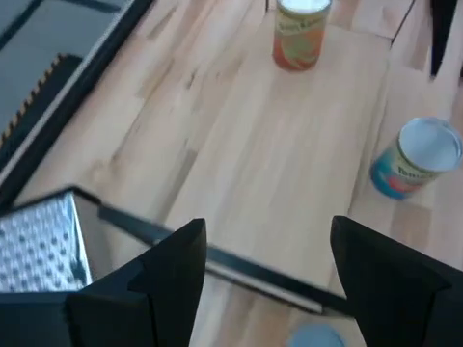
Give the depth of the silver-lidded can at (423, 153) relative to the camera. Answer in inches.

13.0 in

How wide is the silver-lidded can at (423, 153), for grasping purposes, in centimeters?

6.5 cm

